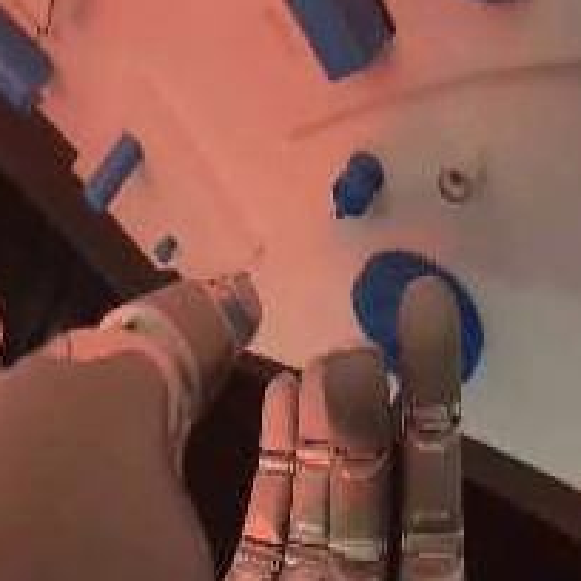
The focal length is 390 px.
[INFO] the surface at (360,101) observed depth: 128 millimeters
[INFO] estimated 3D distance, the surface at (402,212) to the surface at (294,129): 47 millimeters
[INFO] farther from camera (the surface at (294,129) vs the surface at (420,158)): the surface at (294,129)
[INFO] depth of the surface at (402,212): 151 millimeters
